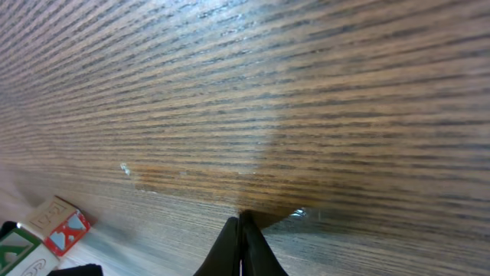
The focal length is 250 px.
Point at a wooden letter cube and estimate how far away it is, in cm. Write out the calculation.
Location: (57, 222)
Endpoints: (38, 207), (74, 243)
Size in pixels = sqrt((74 - 38)^2 + (243 - 207)^2) = 51 px
Physical size ≈ 4.0 cm
Depth = focal length * physical size / size in pixels = 250 * 4.0 / 51 = 19.6 cm
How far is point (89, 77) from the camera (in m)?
0.085
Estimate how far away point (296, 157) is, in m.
0.066
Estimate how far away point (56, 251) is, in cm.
18.7
